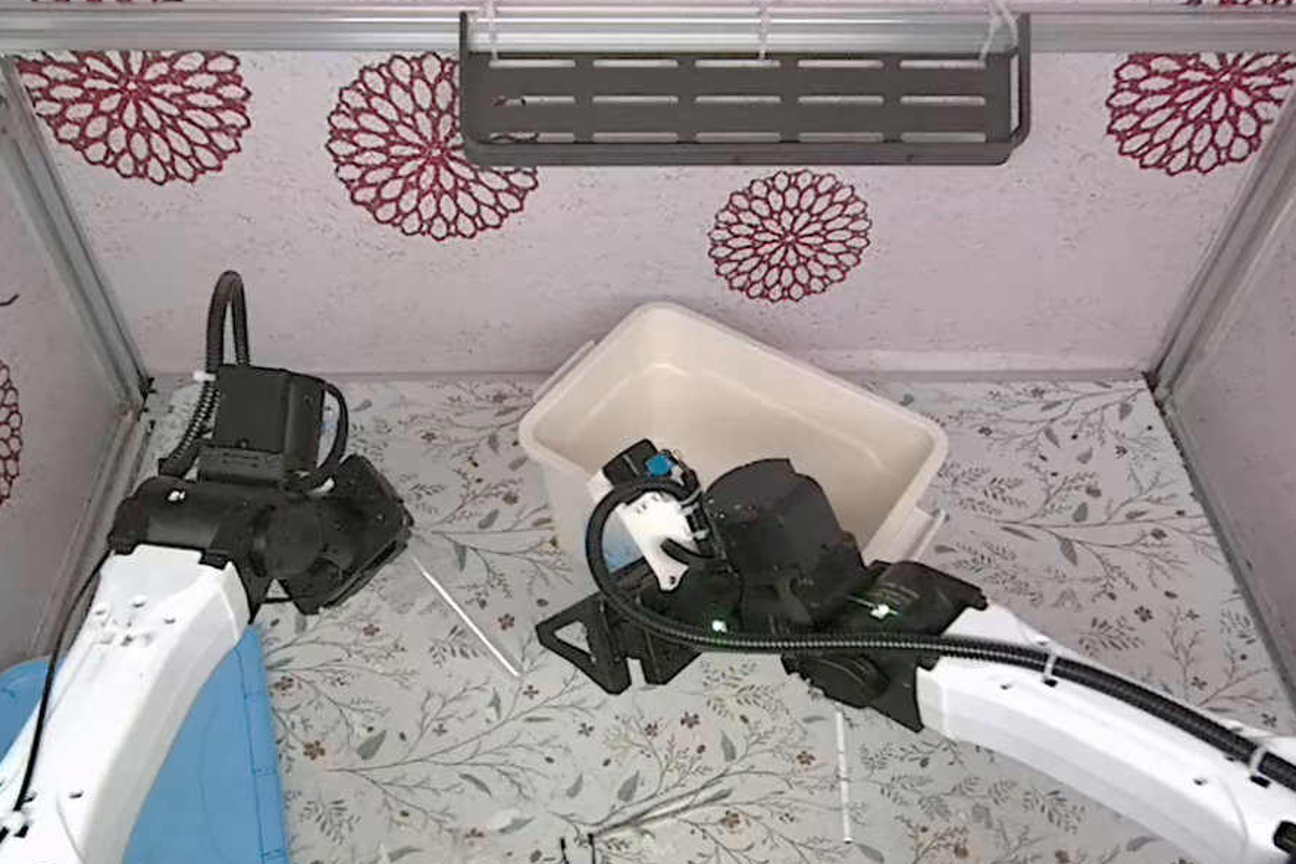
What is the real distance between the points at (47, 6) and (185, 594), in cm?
67.6
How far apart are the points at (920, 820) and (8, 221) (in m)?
1.000
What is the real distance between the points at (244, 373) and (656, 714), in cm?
50.5
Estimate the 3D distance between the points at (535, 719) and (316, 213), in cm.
55.3
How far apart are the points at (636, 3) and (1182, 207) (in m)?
0.603
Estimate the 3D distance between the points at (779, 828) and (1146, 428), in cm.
64.3
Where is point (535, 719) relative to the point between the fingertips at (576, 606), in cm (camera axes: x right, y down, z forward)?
-4.1, 12.2, 19.0
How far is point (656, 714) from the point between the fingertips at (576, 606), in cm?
23.2
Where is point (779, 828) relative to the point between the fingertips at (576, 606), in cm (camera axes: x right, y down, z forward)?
16.6, 19.8, 12.2
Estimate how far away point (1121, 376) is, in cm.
126.3
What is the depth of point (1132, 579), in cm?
107.2
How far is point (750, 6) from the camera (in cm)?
95.1
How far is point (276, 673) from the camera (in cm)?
100.5
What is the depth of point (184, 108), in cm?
102.3
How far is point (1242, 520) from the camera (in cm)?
116.8
